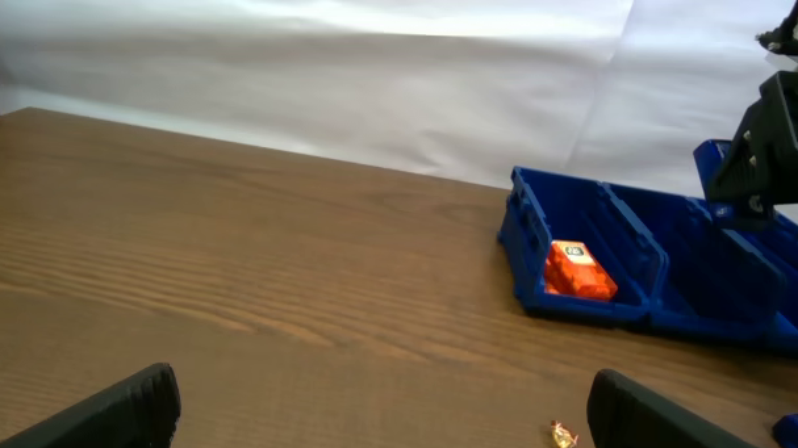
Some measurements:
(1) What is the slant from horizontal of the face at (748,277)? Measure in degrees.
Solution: 88 deg.
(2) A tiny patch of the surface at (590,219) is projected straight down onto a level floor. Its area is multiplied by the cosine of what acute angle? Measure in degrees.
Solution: 88 deg.
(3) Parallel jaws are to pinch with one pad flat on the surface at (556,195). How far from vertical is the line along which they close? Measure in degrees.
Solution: 90 deg.
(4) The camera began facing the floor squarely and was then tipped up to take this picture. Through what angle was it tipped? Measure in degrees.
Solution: 60 deg.
